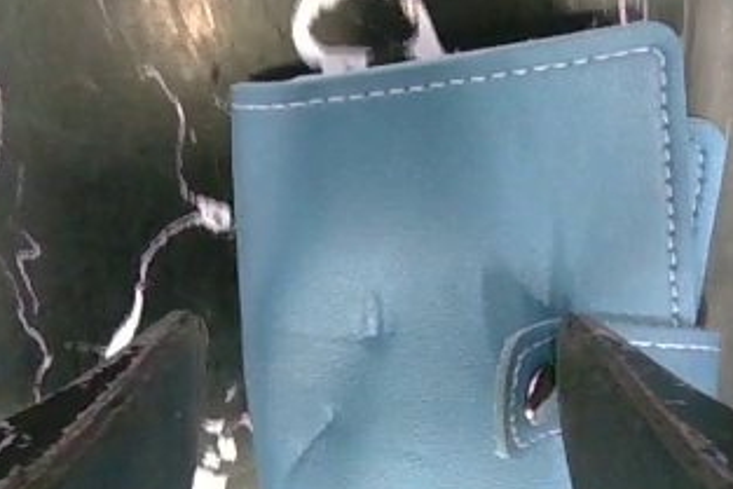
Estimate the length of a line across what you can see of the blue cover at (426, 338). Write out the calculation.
True size ≈ 7.3 cm
Edge pixels: (245, 351), (694, 319)
Size in pixels = √((694 - 245)² + (351 - 319)²) = 450 px
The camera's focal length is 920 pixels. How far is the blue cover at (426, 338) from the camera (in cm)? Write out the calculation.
Depth = focal length × true size / size in pixels = 920 × 7.3 / 450 = 14.9 cm
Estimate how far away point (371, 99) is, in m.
0.142
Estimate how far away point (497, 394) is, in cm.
14.7
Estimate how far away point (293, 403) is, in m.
0.153
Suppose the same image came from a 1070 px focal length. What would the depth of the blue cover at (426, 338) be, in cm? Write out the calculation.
Depth = focal length × true size / size in pixels = 1070 × 7.3 / 450 = 17.4 cm
